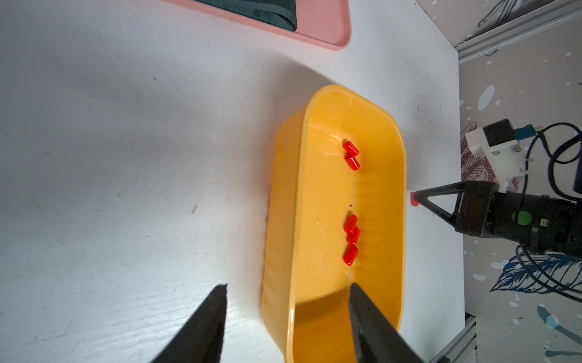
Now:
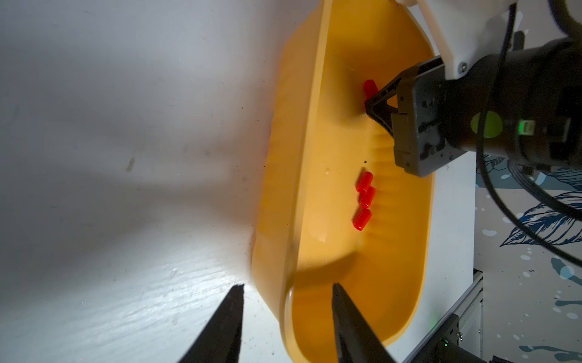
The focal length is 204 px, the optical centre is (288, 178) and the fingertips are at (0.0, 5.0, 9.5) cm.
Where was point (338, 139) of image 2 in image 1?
[326, 186]
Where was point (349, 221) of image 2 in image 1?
[340, 258]
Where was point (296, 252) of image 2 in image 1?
[296, 285]
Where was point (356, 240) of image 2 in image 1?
[346, 275]
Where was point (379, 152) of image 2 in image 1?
[362, 196]
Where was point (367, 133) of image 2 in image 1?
[350, 181]
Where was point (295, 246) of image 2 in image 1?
[295, 278]
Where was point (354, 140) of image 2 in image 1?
[340, 187]
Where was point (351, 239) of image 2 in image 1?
[342, 275]
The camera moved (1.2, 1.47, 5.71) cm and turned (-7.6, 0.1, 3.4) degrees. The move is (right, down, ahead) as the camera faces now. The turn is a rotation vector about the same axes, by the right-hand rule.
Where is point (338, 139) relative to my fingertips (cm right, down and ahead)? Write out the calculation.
Same point in image 1: (326, 186)
Lens distortion: small, but non-square pixels can throw off triangulation
Depth by eye ≈ 19.2 cm
Right of the camera ≈ 4.7 cm
Down from the camera ≈ -3.4 cm
Offset = (right, down, depth) − fingertips = (4.7, -3.4, 19.2) − (0.0, 5.0, 9.5) = (4.7, -8.4, 9.7) cm
Would the fingertips close on that exact spot? no
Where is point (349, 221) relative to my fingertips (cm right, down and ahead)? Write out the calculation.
Same point in image 1: (340, 258)
Lens distortion: small
With the camera's turn undone = (340, 258) rotated by (7.6, -0.1, -3.4) degrees = (341, 225)
Shift in x = 341 − 349 = -8 px, too small to triangulate
Depth by eye ≈ 20.5 cm
Right of the camera ≈ 6.1 cm
Down from the camera ≈ 4.1 cm
Offset = (right, down, depth) − fingertips = (6.1, 4.1, 20.5) − (0.0, 5.0, 9.5) = (6.1, -0.9, 11.0) cm
Would the fingertips close on that exact spot? no
